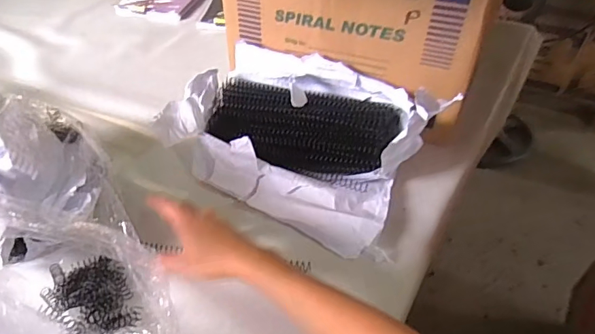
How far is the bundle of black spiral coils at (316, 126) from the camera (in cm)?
60.7
